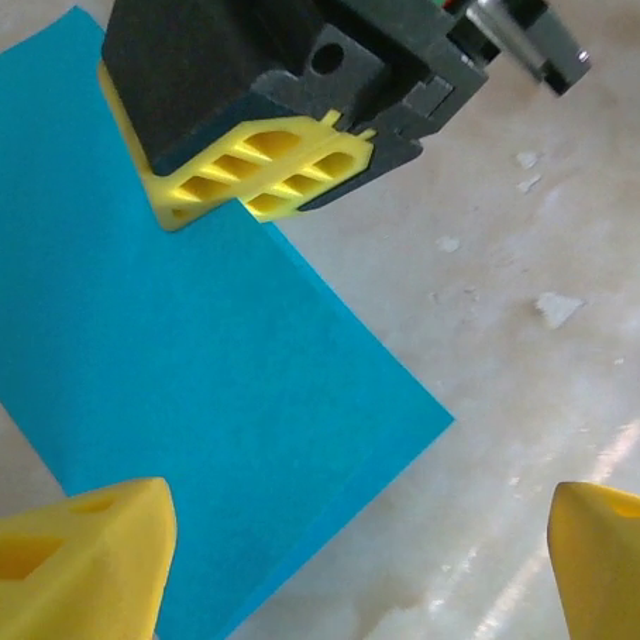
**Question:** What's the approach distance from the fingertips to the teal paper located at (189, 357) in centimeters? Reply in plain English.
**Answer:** Approx. 5.4 cm.

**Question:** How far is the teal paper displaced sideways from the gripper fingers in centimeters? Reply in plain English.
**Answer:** 4.5 cm to the left to line up with the teal paper.

